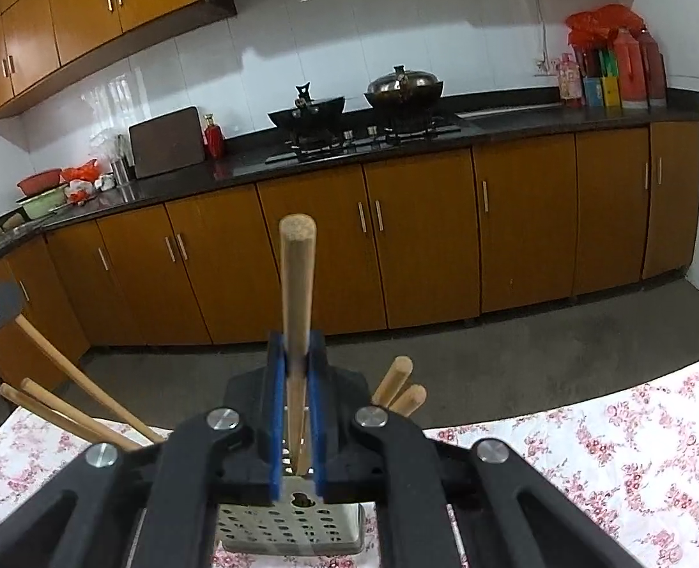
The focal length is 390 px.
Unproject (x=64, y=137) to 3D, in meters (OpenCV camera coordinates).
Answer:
(-1.694, -0.861, 1.775)

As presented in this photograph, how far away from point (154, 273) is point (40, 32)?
4.531 ft

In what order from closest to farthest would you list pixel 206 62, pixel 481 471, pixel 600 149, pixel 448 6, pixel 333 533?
1. pixel 481 471
2. pixel 333 533
3. pixel 600 149
4. pixel 448 6
5. pixel 206 62

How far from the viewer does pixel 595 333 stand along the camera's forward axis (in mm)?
1328

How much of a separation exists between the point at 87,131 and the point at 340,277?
1.71 m

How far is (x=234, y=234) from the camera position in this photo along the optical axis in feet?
4.59

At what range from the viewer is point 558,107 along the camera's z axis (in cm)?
148.2

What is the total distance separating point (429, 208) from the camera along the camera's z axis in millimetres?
1321

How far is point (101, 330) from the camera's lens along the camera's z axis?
1683 millimetres

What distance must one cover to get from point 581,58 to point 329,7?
4.018 ft

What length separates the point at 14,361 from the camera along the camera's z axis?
121.7 centimetres

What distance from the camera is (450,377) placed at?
1346mm

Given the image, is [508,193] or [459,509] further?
[508,193]

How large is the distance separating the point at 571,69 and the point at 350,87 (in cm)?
108.3

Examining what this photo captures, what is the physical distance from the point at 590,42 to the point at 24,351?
9.626 feet

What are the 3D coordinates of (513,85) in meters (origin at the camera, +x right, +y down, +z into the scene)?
(0.811, -0.903, 1.579)

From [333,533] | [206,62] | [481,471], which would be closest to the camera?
[481,471]

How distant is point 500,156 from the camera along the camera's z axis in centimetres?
122.1

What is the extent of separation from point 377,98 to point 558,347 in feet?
3.81

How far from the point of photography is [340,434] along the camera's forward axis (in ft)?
0.27

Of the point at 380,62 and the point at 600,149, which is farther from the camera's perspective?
the point at 380,62

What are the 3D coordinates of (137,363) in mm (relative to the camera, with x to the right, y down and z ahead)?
(-1011, 411, 1685)
